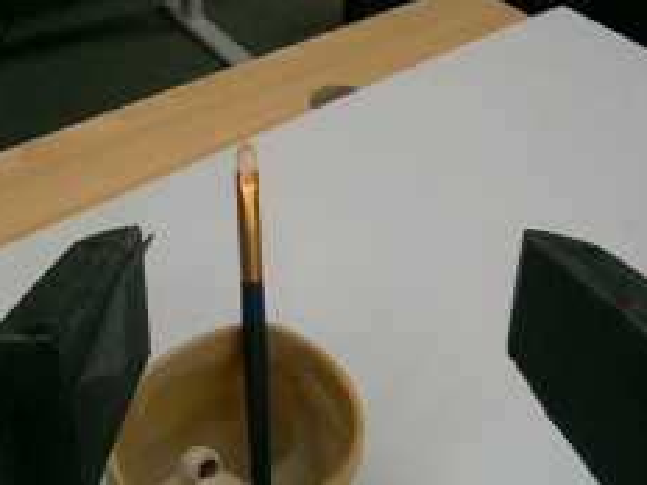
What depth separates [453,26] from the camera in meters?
0.550

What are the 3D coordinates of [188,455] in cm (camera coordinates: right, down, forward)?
(-3.2, 5.1, 14.2)

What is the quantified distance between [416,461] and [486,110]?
0.864 ft

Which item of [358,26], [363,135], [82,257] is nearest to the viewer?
[82,257]

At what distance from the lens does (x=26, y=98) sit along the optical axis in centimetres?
144.8

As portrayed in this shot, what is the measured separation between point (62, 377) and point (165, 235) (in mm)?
263

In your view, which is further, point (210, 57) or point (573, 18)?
point (210, 57)

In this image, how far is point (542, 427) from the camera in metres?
0.278

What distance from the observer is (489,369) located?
0.967 feet

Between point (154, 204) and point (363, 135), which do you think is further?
point (363, 135)

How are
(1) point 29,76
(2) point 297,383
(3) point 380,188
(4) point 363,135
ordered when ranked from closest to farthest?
(2) point 297,383
(3) point 380,188
(4) point 363,135
(1) point 29,76

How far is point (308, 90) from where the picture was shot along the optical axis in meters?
0.462

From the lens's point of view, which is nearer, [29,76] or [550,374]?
[550,374]

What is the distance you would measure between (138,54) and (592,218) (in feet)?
4.956

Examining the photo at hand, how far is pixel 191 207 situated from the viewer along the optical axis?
339 mm

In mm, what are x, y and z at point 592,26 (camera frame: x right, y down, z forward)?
(225, -182, 529)

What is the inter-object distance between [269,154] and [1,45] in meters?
1.551

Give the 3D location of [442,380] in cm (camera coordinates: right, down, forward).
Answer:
(5.4, 6.4, 28.7)

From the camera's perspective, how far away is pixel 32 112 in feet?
4.640

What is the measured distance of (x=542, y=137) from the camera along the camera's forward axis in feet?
1.374

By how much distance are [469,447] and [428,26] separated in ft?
1.296

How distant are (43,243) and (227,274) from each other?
10.0 centimetres

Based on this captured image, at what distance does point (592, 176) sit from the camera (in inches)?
15.68
